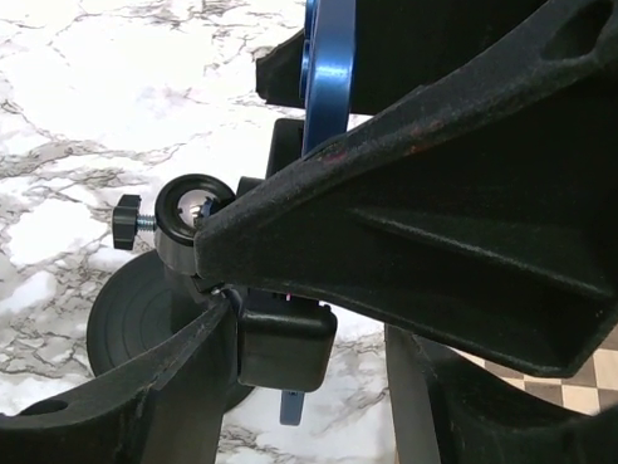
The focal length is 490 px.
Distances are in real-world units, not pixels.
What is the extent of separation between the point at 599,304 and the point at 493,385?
0.024 meters

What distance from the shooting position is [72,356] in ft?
0.971

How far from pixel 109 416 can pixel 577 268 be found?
79 mm

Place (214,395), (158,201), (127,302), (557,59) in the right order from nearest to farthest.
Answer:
(557,59), (214,395), (158,201), (127,302)

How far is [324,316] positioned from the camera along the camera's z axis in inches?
4.76

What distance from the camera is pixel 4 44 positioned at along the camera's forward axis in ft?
1.185

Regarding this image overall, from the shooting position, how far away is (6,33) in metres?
0.365

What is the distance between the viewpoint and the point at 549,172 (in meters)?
0.079

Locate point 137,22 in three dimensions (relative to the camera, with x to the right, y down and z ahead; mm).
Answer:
(-133, -163, 395)

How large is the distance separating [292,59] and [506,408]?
12.0 centimetres

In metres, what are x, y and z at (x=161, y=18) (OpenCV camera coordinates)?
(-0.117, -0.169, 0.401)

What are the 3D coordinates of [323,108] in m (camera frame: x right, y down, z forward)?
(0.003, -0.021, 0.087)

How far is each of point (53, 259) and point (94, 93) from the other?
0.127m

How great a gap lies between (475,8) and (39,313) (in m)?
0.288

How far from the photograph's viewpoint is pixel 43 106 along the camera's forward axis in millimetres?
351

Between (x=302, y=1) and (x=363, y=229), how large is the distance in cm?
40.4

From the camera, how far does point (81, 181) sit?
1.105ft

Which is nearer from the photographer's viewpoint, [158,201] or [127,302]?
[158,201]

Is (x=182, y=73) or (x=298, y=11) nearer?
(x=182, y=73)

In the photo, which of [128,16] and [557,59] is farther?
[128,16]

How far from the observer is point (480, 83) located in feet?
0.230

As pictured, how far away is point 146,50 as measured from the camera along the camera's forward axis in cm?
38.7

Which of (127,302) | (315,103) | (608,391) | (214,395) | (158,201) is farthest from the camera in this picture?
(608,391)
